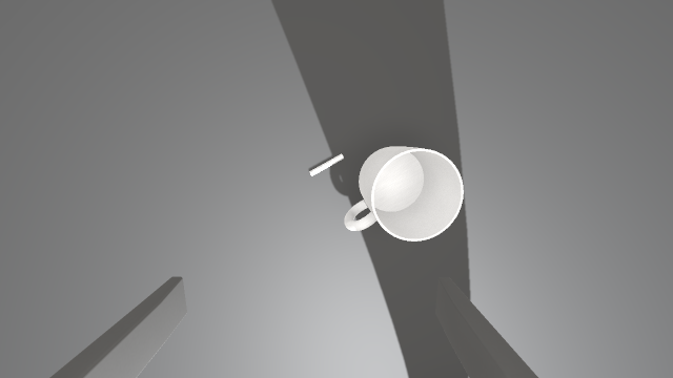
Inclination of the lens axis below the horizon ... 78°
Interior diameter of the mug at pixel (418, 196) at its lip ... 8.0 cm
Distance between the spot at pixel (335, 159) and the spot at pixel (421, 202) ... 10.8 cm
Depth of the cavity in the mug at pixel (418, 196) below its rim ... 8.4 cm
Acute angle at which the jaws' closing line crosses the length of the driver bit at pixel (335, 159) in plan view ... 29°
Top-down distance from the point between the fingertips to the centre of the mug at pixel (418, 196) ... 9.8 cm
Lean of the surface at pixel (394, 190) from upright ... 90°
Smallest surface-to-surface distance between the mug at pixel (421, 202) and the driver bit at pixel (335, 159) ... 2.3 cm
